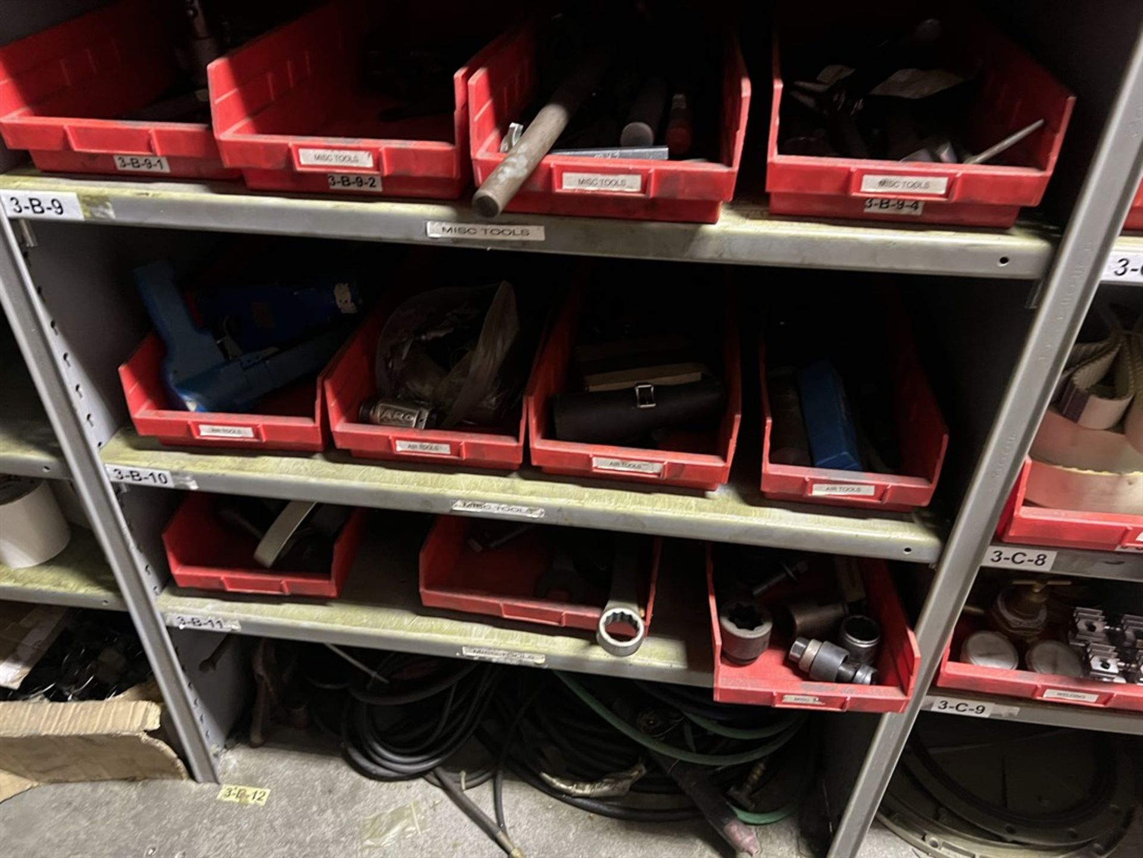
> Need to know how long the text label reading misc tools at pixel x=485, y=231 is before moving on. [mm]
99 mm
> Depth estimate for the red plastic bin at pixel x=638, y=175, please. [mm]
875 mm
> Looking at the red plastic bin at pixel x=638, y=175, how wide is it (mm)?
223 mm
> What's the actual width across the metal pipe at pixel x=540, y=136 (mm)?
24 mm
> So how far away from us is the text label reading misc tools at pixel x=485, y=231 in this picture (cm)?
92.9 cm
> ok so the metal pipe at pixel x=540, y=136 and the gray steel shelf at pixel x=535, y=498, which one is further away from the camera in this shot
the gray steel shelf
